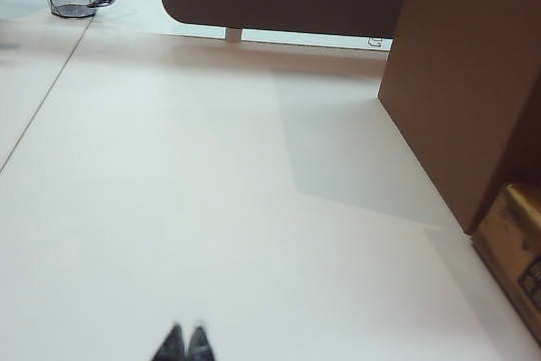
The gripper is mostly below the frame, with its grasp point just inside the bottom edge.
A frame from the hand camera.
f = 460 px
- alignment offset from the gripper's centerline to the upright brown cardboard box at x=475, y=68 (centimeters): 18.8 to the right / 2.7 down
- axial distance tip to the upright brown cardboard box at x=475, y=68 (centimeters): 27.1
